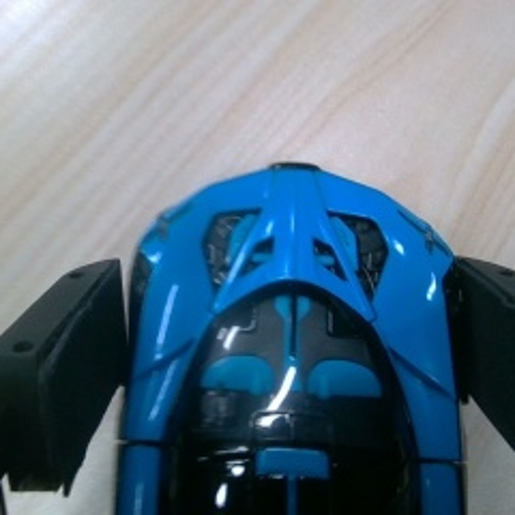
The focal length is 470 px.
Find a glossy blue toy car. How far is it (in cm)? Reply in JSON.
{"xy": [292, 404], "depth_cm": 7.4}
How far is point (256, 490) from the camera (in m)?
0.068
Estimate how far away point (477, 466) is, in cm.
10.4
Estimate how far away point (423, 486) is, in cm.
7.2
